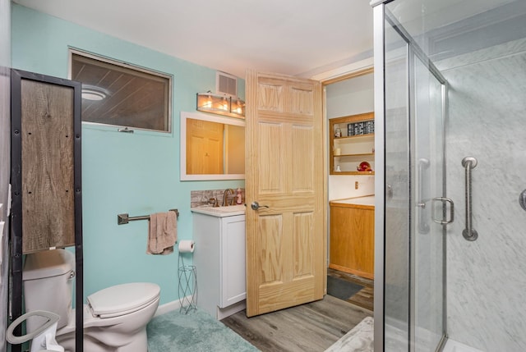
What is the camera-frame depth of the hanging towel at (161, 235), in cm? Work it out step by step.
Edges: (163, 211), (161, 255)
True span parallel to the image plane ≈ 37.3 cm
Span in pixels = √((163 − 161)² + (255 − 211)²) = 44 px
Focal length ≈ 260 px
Distance from the camera = focal length × true span ÷ span in pixels = 260 × 37.3 ÷ 44 = 220.4 cm
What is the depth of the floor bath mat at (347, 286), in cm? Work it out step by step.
Edges: (327, 276), (362, 288)
True span parallel to the image plane ≈ 39.1 cm
Span in pixels = √((362 − 327)² + (288 − 276)²) = 37 px
Distance from the camera = focal length × true span ÷ span in pixels = 260 × 39.1 ÷ 37 = 274.8 cm
